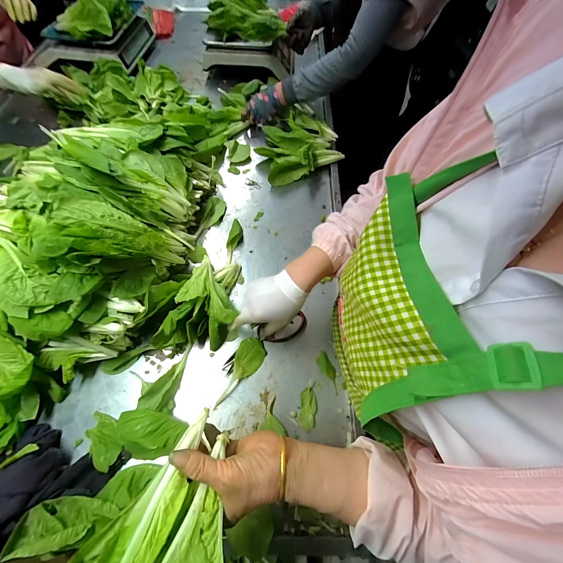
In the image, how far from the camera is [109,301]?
0.42 meters

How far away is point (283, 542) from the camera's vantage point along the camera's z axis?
36.1 centimetres

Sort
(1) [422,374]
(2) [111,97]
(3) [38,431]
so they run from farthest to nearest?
(2) [111,97] → (3) [38,431] → (1) [422,374]

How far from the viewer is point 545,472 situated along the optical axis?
4.72 inches

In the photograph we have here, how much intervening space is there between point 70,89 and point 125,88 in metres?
0.15

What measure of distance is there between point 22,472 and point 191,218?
20.22 inches

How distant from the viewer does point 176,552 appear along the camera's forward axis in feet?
0.72

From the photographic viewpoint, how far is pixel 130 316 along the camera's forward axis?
43.9 centimetres

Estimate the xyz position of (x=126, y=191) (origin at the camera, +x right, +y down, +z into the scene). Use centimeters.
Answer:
(-30.6, -17.8, 49.2)

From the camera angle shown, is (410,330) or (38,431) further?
(38,431)

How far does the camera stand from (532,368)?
0.444 feet

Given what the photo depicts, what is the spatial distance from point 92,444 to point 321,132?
2.917 feet

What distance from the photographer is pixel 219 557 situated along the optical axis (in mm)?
226

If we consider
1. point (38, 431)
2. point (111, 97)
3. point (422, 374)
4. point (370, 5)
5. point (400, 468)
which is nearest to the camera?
point (422, 374)

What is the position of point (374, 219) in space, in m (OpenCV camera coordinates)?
(0.096, -0.064, 0.257)

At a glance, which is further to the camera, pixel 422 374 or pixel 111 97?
pixel 111 97

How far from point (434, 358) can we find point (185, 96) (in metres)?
1.03

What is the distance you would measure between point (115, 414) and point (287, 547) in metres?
0.34

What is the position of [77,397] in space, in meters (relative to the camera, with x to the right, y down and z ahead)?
(-0.368, 0.211, 0.450)

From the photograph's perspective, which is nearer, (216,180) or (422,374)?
(422,374)

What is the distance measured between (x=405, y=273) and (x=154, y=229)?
0.46m

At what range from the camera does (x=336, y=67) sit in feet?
2.07

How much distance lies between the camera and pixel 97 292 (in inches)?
16.68
